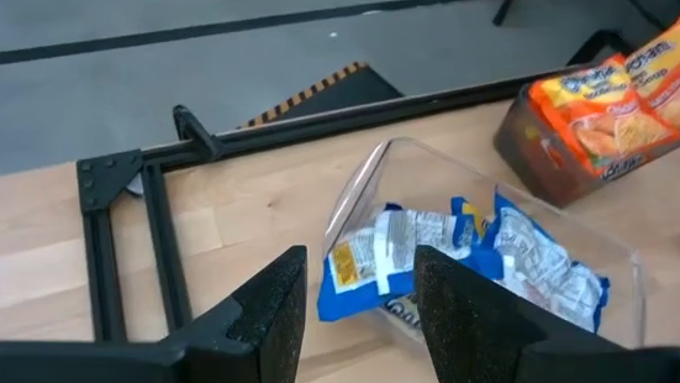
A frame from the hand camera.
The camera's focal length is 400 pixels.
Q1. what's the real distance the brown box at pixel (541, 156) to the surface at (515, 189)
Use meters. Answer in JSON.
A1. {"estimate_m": 0.048}

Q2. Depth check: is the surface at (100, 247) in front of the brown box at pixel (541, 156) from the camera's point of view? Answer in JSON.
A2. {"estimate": true}

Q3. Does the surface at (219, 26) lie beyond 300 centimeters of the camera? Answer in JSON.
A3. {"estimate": false}

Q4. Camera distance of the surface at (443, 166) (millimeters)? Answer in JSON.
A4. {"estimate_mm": 486}

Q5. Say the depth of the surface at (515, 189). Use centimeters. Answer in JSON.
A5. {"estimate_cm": 48.2}

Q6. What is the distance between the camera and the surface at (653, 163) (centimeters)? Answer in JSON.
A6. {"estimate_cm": 55.3}

